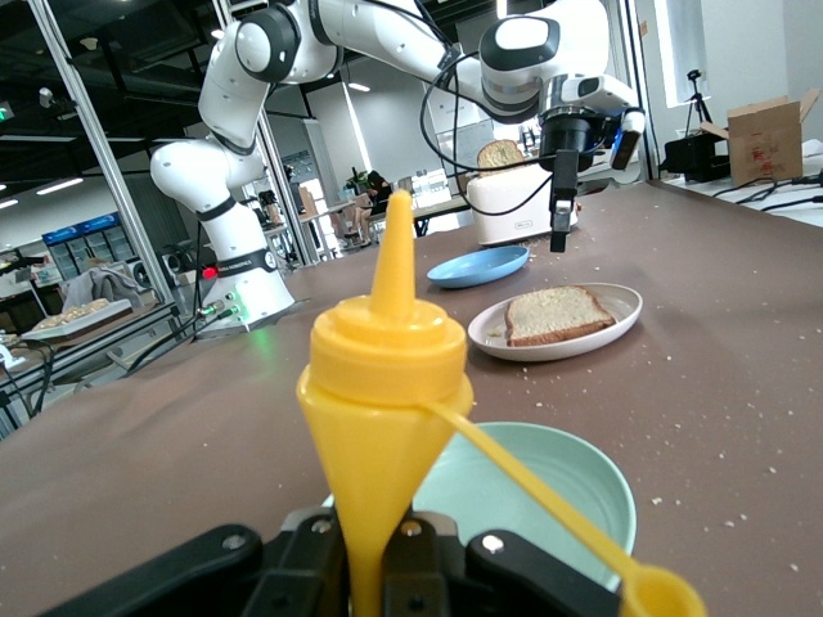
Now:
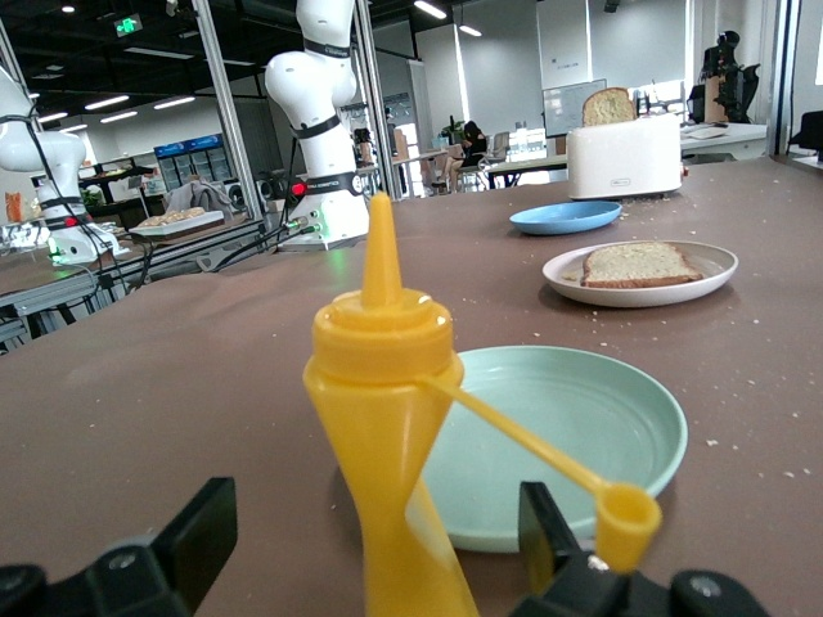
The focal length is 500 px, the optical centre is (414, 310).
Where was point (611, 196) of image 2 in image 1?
[517, 238]
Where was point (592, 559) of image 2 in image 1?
on the gripper
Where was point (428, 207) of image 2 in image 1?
[346, 268]
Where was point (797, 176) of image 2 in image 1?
[673, 199]
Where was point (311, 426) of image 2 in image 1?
hidden
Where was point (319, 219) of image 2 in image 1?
[236, 300]
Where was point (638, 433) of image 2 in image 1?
[589, 506]
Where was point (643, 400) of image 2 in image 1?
[587, 469]
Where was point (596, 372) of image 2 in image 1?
[538, 443]
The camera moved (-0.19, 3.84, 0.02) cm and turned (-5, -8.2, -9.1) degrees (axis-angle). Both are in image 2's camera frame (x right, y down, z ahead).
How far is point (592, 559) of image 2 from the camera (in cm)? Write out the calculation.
Same point in image 1: it moves with the camera, so can't triangulate
Depth ≈ 10.5 cm
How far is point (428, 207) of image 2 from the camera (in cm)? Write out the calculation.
Same point in image 1: (346, 268)
Lens distortion: small
Corrected for the turn = (346, 268) rotated by (5, 8.2, 9.1) degrees = (428, 220)
Parallax in y = 220 - 207 = 13 px
Pixels from centre = 220 - 310 = -90 px
Depth = (focal length * move down - pixels from centre * move ahead) / parallax = (500 * 3.84 - (-90) * 0.02) / 13 = (1920 - (-1.8)) / 13 = 1921.8 / 13 = 147.8 cm
